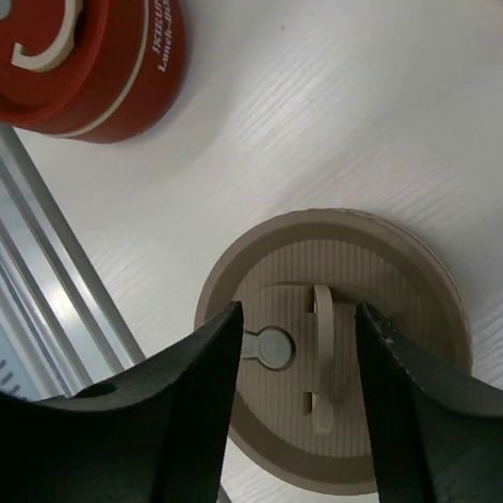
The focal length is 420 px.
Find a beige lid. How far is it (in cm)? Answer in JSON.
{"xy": [299, 273], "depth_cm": 17.2}
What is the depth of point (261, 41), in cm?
23.1
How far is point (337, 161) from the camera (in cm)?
22.1
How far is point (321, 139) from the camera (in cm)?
22.3
